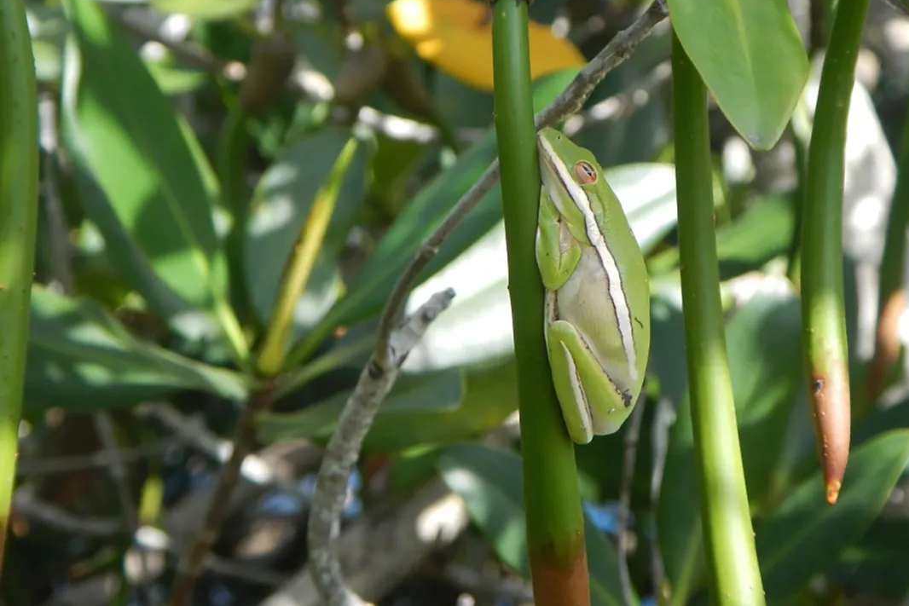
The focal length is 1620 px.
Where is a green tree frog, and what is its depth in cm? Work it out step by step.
Position in the image: (588, 291)
Edges: (567, 137), (607, 432)
Apparent span = √((607 - 567)² + (432 - 137)²) = 298 px
Physical span ≈ 4.6 cm
Distance = focal length × physical span / apparent span = 1620 × 4.6 / 298 = 25.0 cm
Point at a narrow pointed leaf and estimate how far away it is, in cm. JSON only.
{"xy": [136, 166], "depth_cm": 42.3}
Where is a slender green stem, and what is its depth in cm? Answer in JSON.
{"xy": [828, 244], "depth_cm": 23.5}
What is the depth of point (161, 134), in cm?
42.8
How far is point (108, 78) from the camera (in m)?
0.41
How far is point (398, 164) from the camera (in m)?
0.63
